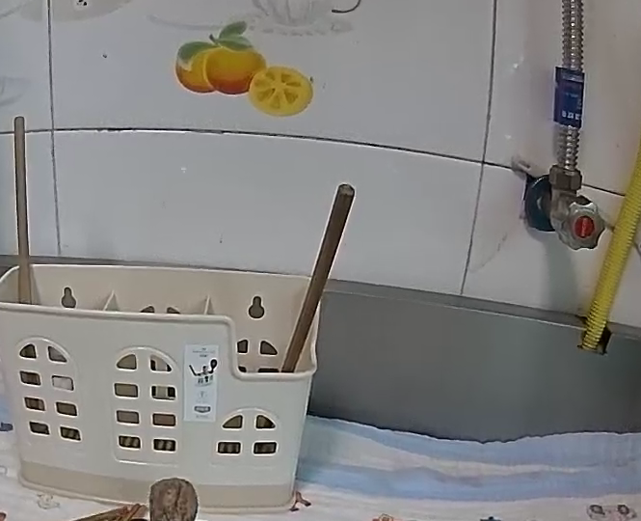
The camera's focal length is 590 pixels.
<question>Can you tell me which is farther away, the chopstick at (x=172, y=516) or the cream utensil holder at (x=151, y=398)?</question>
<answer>cream utensil holder</answer>
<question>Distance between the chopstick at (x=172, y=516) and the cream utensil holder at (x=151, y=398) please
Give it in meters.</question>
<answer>0.228</answer>
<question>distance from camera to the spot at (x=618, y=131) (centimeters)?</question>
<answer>43.0</answer>
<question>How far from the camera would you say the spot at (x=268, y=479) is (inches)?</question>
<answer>14.1</answer>
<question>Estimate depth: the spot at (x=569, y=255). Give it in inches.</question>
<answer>18.3</answer>
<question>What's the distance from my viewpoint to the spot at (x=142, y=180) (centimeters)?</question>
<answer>44.4</answer>
